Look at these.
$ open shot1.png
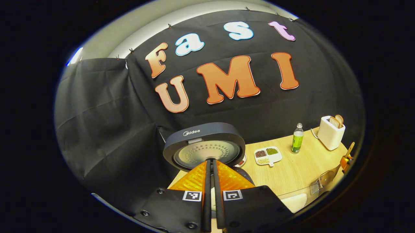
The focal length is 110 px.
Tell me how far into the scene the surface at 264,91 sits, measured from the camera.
56.6cm.

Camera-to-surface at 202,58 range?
59.2cm.

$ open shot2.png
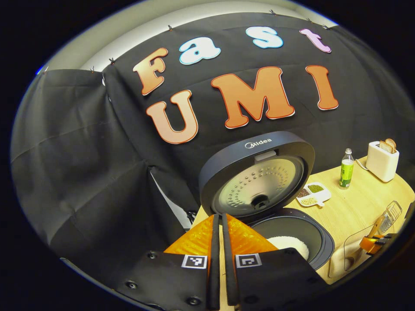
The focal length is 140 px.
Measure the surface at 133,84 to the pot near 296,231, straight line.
117.5cm.

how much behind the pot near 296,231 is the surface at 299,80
21.3cm.

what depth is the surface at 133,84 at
72.6cm.

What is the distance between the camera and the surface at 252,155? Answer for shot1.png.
56.2cm.

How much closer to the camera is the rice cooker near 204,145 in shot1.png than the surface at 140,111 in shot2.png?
56.6cm.

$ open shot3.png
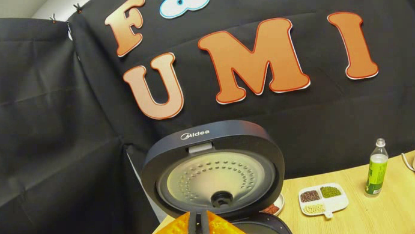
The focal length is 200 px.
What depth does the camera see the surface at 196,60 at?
73.4cm.

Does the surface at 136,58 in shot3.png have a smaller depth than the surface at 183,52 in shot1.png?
No.

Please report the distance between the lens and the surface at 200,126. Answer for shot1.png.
22.0cm.

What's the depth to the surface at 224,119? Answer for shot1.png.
72.6cm.

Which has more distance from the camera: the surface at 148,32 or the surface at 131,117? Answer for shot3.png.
The surface at 131,117.

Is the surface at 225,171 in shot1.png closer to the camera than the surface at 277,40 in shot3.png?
Yes.

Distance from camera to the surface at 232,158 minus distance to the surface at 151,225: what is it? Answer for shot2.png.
-62.0cm.

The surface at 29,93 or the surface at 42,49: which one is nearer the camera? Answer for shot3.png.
The surface at 29,93.

